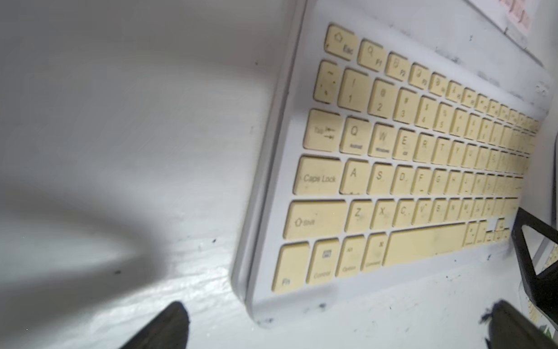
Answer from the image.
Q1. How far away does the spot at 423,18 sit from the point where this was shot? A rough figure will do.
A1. 5 inches

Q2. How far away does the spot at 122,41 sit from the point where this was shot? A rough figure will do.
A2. 3 inches

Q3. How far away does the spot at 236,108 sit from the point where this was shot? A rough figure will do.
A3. 4 inches

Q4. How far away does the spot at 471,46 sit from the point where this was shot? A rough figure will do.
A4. 5 inches

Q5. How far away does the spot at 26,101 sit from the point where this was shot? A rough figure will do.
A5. 3 inches

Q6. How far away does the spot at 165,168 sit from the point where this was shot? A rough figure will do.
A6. 4 inches

